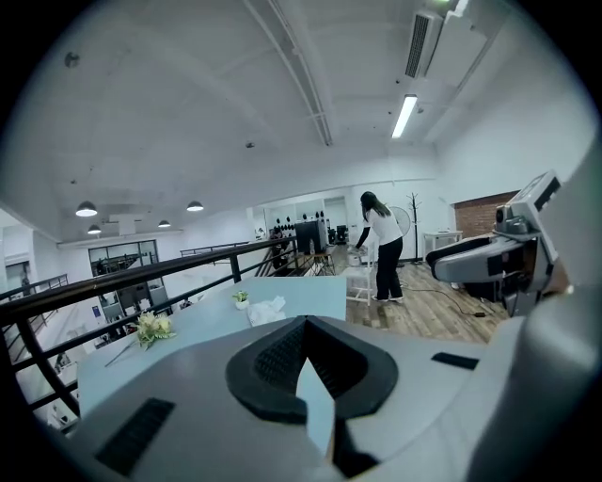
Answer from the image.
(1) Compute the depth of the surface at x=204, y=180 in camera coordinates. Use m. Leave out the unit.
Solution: 3.90
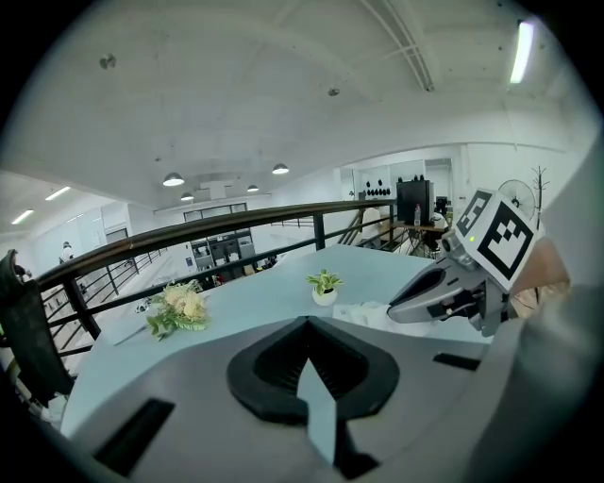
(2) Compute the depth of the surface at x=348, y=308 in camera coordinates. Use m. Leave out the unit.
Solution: 0.26
